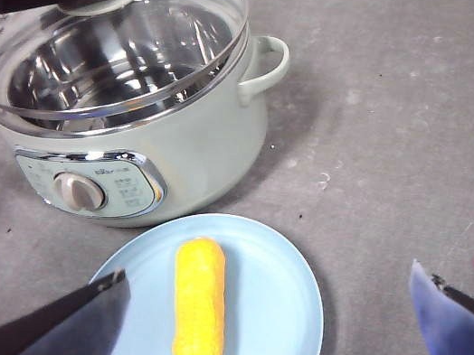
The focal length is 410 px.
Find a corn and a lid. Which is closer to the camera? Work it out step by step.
Corn: pixel (201, 321), depth ≈ 30.3 cm
Lid: pixel (112, 71), depth ≈ 45.8 cm
Compare the depths: 30.3 < 45.8
Closer to the camera: corn
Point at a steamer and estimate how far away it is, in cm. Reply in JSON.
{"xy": [220, 145], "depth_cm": 35.2}
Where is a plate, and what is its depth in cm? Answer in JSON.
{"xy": [279, 297], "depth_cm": 34.0}
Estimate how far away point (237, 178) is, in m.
0.394
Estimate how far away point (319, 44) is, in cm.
56.9
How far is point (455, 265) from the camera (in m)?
0.348
